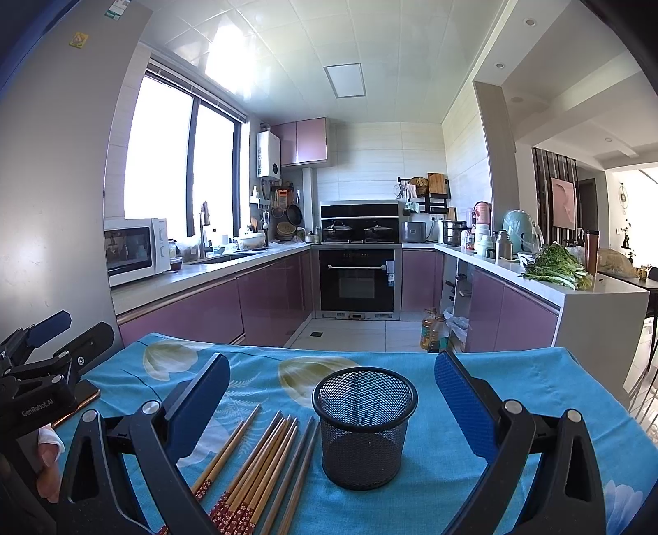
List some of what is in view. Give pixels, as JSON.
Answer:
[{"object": "black mesh cup", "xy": [364, 428]}]

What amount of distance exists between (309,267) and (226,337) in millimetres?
1504

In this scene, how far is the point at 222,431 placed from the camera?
0.830ft

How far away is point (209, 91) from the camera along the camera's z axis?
1473mm

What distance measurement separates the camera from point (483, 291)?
1.117 meters

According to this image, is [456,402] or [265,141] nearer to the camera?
[456,402]

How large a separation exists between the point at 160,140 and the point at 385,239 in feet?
7.323

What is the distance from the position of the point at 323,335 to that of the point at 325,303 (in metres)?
0.451

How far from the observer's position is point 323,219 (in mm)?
2847

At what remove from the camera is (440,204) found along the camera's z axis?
2642 millimetres

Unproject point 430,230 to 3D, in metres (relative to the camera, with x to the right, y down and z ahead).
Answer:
(1.149, -0.630, 2.720)

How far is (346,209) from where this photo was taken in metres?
2.781

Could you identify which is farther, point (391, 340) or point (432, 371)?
point (391, 340)

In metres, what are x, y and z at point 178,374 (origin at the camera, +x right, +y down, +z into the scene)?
(-0.268, 0.158, 0.365)

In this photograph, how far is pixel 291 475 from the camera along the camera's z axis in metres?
0.197

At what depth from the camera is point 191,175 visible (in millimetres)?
1612

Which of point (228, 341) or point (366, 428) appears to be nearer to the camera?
point (366, 428)

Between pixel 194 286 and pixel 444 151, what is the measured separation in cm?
295.9
